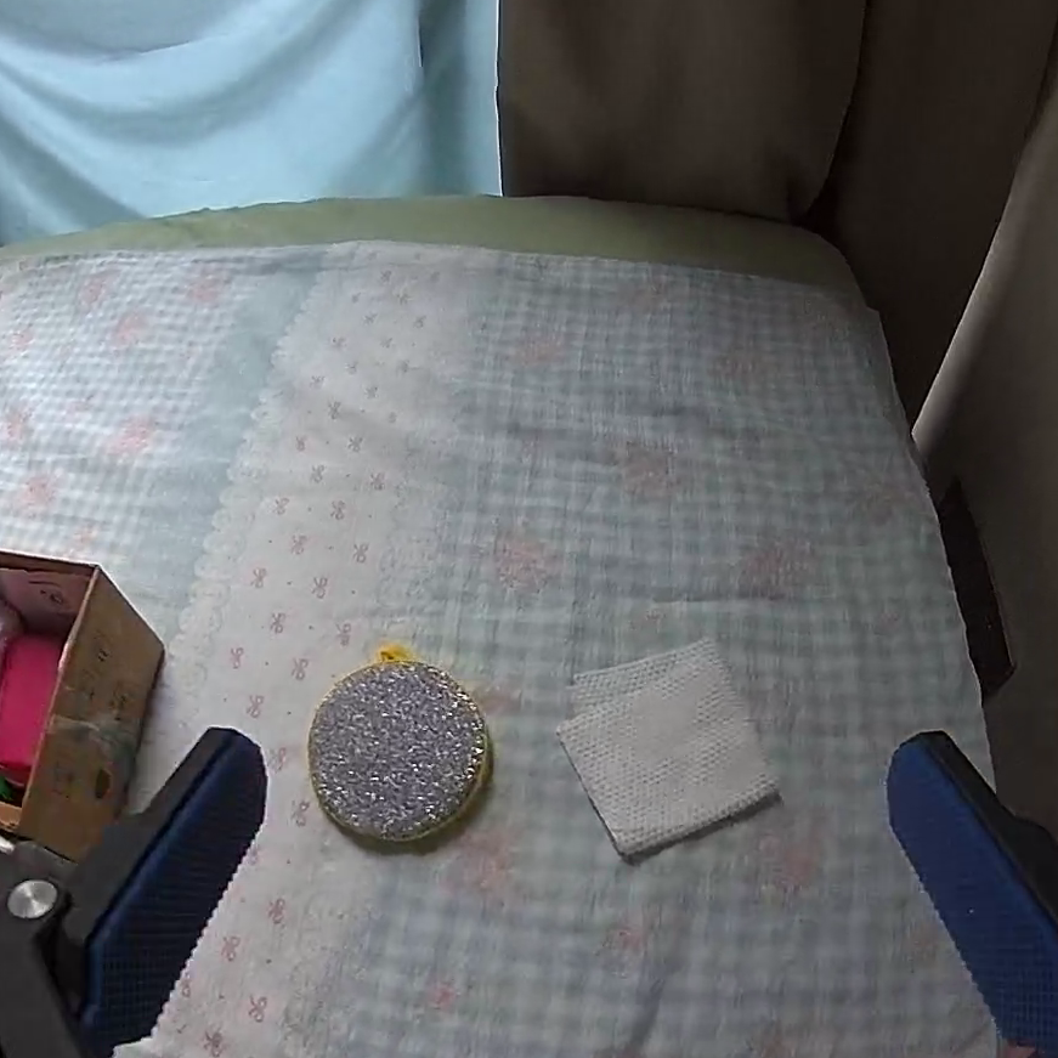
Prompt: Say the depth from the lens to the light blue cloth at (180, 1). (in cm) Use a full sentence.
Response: The range from the camera to the light blue cloth at (180, 1) is 72.1 centimetres.

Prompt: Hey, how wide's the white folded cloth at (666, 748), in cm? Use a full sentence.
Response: From the image, the width of the white folded cloth at (666, 748) is estimated at 10.5 centimetres.

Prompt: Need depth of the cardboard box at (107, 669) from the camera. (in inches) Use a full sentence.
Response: The cardboard box at (107, 669) has a depth from the camera of 14.9 inches.

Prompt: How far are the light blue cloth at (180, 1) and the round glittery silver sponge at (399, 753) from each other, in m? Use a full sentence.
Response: distance from the light blue cloth at (180, 1) to the round glittery silver sponge at (399, 753) is roughly 1.005 metres

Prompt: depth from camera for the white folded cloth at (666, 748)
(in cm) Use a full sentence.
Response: In this image, the depth of the white folded cloth at (666, 748) is roughly 40.9 centimetres.

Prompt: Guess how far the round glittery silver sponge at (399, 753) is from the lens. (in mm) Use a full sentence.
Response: From the lens, the round glittery silver sponge at (399, 753) is about 396 millimetres away.

